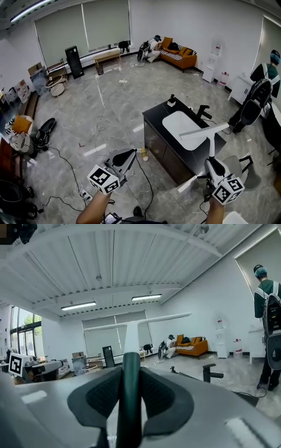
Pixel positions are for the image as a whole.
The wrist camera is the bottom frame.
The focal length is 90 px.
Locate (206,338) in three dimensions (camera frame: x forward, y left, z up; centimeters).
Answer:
(311.5, -252.3, -15.0)

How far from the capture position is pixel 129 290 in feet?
8.842

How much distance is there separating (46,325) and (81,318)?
7.209 feet

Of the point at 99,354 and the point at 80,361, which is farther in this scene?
the point at 99,354

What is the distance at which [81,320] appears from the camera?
161.31 inches

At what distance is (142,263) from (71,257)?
1598 millimetres

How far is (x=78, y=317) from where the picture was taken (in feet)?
13.223

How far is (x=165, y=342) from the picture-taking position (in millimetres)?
4009

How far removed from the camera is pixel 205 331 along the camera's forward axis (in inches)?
121.87

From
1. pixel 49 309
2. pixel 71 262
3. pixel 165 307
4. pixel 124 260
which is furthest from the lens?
pixel 165 307

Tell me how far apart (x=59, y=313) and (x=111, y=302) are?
8.881 ft

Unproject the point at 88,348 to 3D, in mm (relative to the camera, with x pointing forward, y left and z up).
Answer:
(4258, 2663, -682)

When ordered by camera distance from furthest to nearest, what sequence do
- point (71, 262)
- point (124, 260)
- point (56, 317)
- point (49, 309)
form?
point (56, 317), point (49, 309), point (124, 260), point (71, 262)

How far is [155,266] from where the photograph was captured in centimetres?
201.3

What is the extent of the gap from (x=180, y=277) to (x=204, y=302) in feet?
4.159

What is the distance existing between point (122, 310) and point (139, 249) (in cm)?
354.7

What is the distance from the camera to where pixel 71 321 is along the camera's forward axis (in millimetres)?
3905

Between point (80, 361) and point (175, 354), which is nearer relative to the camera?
point (80, 361)

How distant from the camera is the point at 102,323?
4509mm

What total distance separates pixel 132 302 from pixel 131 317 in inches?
33.39

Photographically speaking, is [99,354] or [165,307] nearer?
[99,354]

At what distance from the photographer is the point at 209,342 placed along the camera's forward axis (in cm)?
301.2

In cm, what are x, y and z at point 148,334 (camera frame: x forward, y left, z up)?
(527.5, -43.7, 6.4)
